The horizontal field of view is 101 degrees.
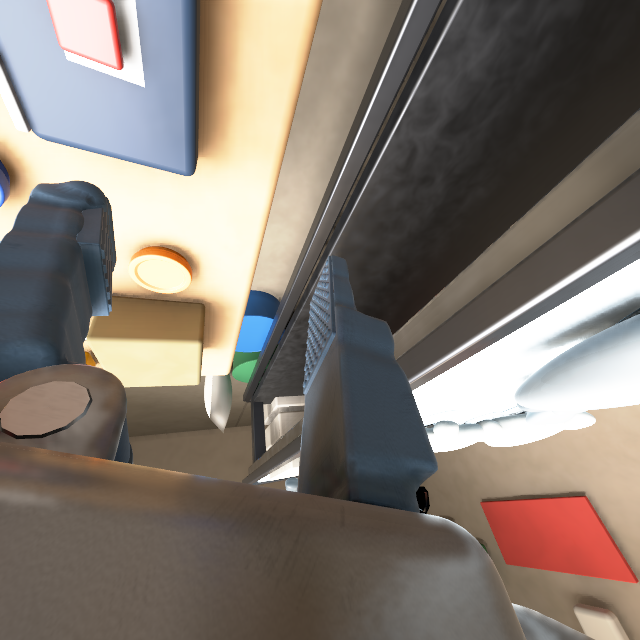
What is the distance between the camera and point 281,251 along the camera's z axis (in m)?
1.351

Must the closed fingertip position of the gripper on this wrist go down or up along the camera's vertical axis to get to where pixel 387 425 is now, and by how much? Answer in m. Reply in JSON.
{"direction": "down", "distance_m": 0.045}

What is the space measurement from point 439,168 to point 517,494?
11.607 ft

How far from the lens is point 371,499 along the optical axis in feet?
0.138

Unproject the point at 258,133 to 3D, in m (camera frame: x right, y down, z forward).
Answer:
(-0.043, -0.130, 0.180)

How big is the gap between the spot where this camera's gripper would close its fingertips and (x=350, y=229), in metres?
0.758

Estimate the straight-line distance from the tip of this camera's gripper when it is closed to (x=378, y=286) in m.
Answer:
1.016

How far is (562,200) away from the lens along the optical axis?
283 mm

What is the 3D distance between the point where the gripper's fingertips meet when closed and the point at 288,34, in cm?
13.7

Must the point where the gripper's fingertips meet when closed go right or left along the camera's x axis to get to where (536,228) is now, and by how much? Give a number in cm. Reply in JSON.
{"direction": "right", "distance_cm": 25.5}

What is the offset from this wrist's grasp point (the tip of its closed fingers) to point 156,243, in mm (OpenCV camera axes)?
(-148, -47, 93)

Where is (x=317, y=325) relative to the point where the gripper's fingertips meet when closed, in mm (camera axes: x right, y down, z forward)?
(0, 25, -35)

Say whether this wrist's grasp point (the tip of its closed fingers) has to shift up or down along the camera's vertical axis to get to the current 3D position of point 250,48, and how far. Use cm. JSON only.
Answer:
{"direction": "up", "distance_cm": 13.1}

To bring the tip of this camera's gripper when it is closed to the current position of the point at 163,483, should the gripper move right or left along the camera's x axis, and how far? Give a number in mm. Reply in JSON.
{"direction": "left", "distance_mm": 17}

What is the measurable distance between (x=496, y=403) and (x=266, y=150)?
931 millimetres

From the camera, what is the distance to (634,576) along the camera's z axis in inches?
77.34

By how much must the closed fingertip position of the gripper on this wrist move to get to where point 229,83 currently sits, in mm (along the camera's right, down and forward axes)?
(-54, -120, 13)

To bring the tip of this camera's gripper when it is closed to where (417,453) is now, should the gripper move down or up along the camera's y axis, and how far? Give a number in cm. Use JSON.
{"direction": "down", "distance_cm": 4.9}

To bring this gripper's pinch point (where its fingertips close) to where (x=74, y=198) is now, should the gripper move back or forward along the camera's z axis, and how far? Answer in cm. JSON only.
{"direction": "back", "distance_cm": 5.4}

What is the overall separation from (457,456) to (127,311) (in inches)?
164.14
